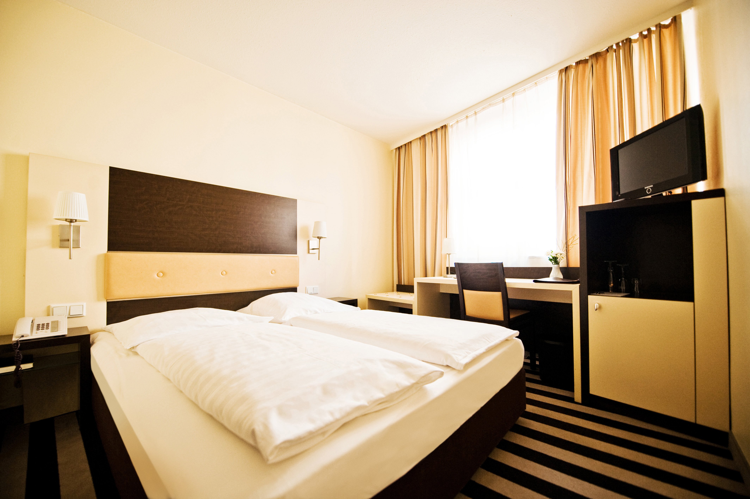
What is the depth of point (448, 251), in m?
2.96
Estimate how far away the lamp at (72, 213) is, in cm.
175.3
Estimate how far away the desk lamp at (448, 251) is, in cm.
304.0
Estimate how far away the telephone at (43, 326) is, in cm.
162.3
